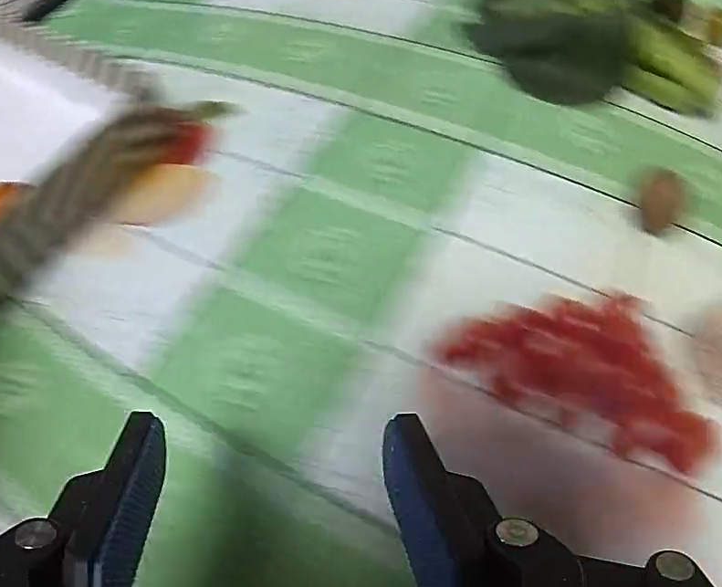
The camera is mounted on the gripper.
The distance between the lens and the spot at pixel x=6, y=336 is 17.2 cm.
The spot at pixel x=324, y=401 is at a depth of 15.8 cm.
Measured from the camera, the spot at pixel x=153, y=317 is 17.5 cm away.
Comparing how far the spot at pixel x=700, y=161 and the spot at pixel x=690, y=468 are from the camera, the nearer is the spot at pixel x=690, y=468.
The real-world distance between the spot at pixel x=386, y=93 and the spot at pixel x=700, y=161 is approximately 14.4 cm.
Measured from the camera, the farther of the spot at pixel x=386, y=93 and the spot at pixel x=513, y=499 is the spot at pixel x=386, y=93.
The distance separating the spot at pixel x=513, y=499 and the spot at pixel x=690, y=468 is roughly 5.7 cm.
